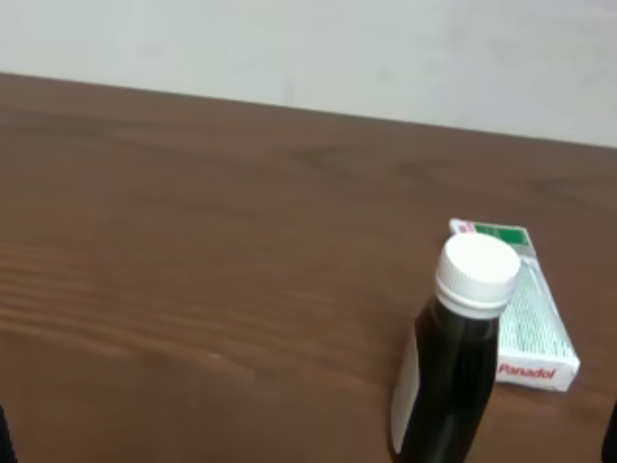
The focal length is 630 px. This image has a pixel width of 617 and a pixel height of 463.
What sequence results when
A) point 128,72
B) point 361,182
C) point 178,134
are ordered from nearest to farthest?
1. point 361,182
2. point 178,134
3. point 128,72

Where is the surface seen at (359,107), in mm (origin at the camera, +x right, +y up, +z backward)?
(50, 122, -611)

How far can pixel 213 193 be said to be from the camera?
47.2 cm

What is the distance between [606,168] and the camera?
572 millimetres

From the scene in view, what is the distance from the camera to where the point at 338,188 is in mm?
495

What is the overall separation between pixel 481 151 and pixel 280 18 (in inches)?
8.71

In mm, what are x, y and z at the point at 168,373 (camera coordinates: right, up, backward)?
(-72, -72, -322)

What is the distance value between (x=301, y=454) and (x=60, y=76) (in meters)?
0.488

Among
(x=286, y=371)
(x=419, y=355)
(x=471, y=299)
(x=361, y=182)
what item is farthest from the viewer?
(x=361, y=182)

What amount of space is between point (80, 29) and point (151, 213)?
261 mm

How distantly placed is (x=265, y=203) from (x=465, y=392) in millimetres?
248

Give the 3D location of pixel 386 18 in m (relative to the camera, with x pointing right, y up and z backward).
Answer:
(0.070, 0.192, -0.559)

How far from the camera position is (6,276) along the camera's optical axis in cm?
37.1

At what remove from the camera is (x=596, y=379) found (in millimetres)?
350

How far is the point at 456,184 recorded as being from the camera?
52.0 centimetres

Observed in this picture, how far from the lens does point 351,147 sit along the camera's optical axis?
556 millimetres

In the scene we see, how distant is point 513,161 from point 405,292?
233 mm

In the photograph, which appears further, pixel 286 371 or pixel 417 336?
pixel 286 371

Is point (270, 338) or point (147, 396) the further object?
point (270, 338)

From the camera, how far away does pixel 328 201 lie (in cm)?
47.7

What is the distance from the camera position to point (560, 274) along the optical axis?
427mm

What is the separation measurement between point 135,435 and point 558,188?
1.309 ft

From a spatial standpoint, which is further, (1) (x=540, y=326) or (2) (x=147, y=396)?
(1) (x=540, y=326)
